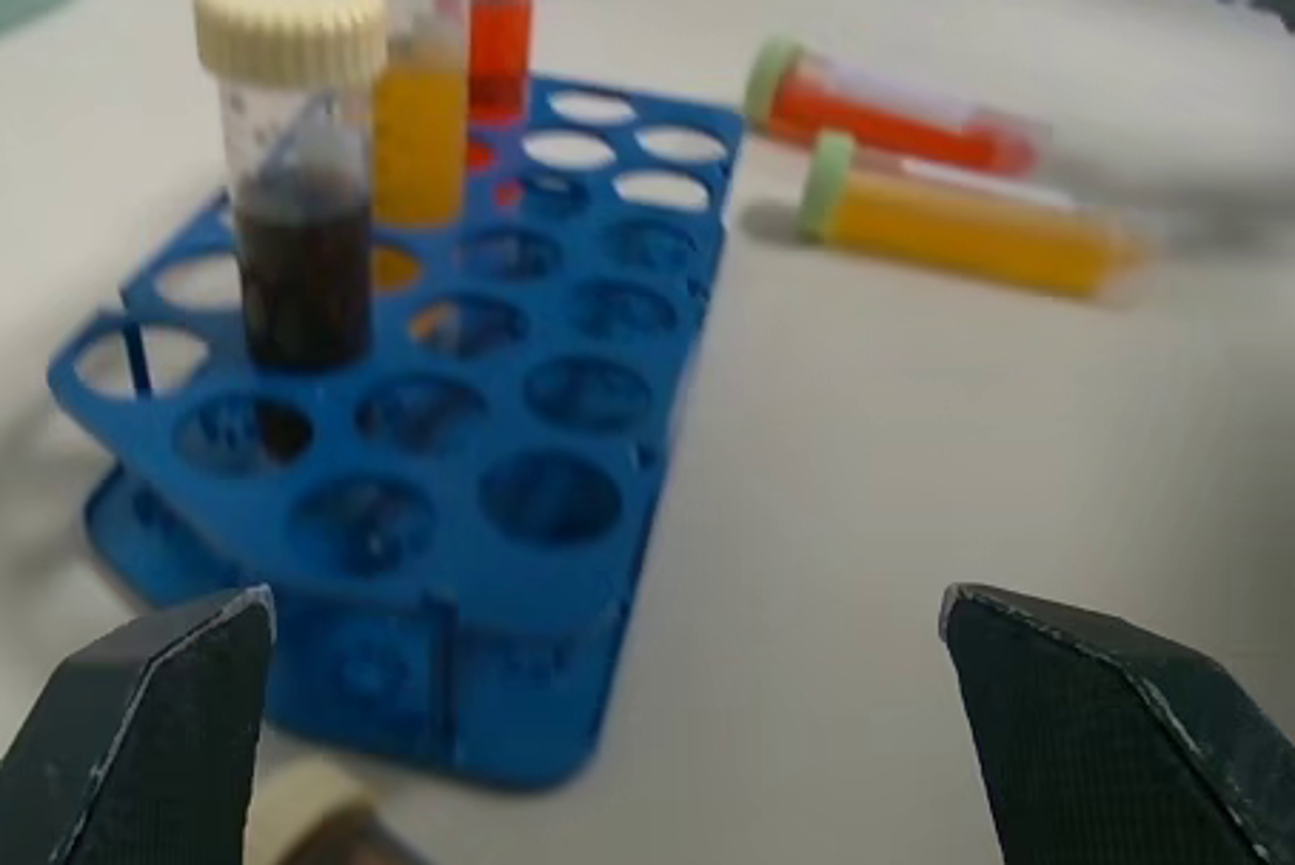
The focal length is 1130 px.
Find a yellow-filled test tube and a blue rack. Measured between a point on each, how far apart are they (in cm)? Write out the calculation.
Yellow-filled test tube: pixel (868, 204), depth: about 37.6 cm
Blue rack: pixel (443, 498), depth: about 20.9 cm
Gap in the image plane: about 16.9 cm
Depth gap = 37.6 - 20.9 = 16.7 cm
Distance = sqrt(gap in the image plane^2 + depth gap^2) = sqrt(16.9^2 + 16.7^2) = 23.8 cm
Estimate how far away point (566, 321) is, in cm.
25.7
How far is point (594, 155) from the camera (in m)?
0.373
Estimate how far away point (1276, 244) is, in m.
0.414
